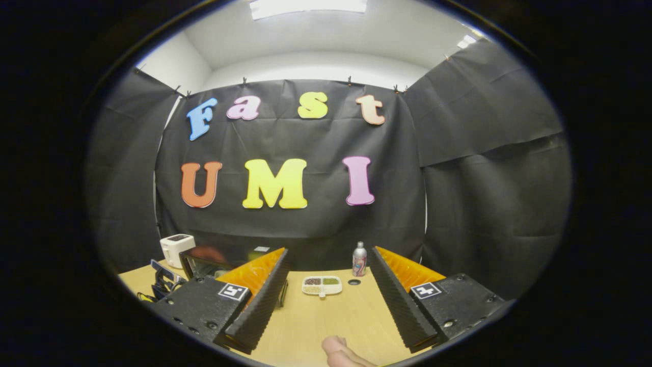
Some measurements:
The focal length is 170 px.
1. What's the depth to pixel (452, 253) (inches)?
~24.6 in
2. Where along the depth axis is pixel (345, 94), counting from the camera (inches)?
~38.5 in
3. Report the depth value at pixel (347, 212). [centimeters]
~88.1 cm
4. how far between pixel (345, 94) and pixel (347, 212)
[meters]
~0.897 m
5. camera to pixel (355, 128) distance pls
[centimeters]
~93.1 cm
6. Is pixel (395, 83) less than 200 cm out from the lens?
yes
